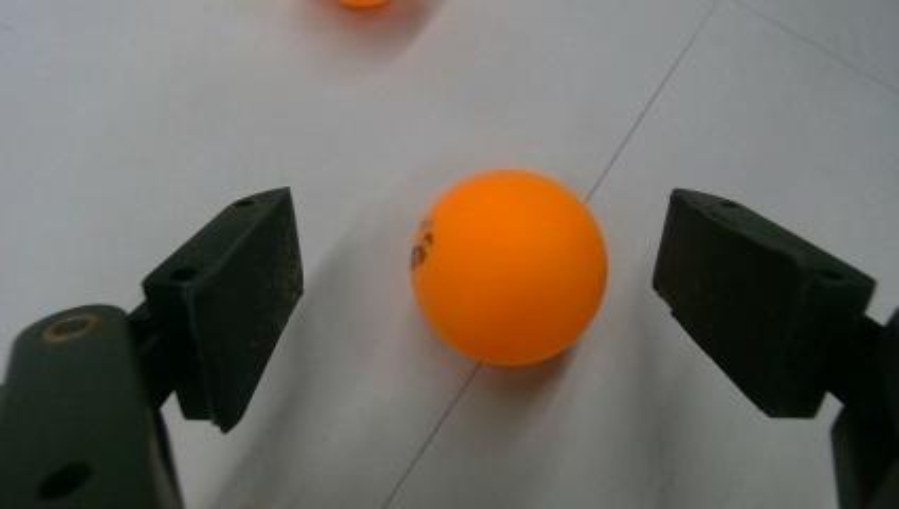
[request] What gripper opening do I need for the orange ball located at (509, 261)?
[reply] I'd estimate 3.7 centimeters.
